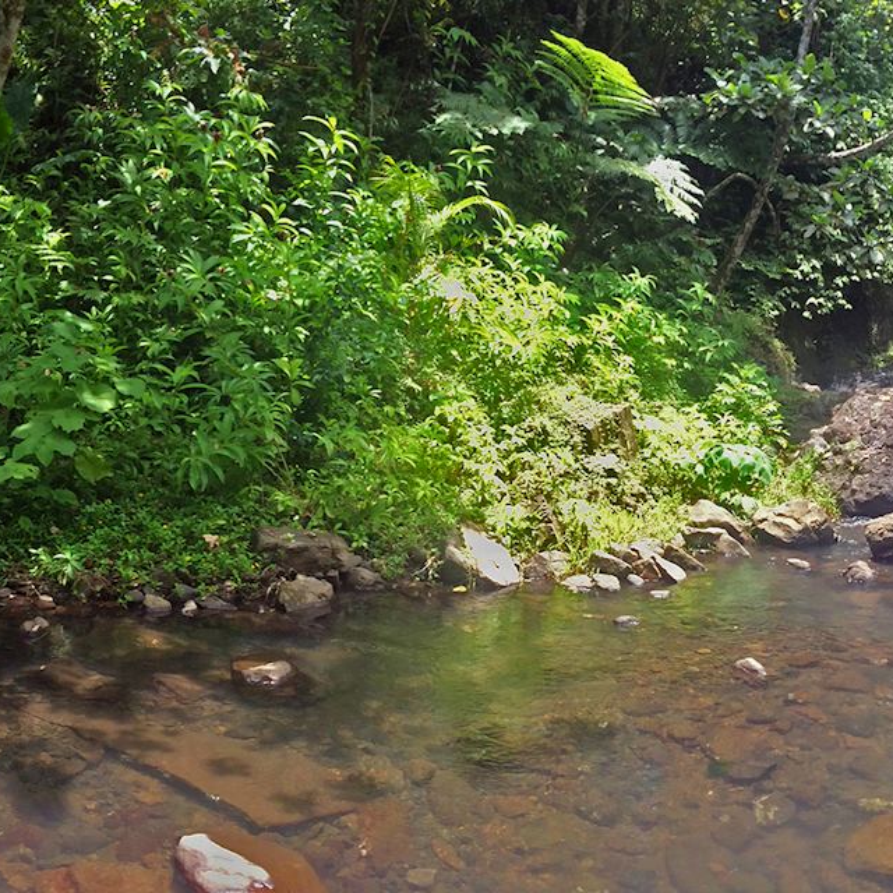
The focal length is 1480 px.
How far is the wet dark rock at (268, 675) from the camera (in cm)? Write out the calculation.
Edges: (230, 674), (305, 677)
Real size ≈ 31.1 cm
Size in the image = sqrt((305 - 230)^2 + (677 - 674)^2) = 75 px
Depth = focal length * real size / size in the image = 1480 * 31.1 / 75 = 613.7 cm
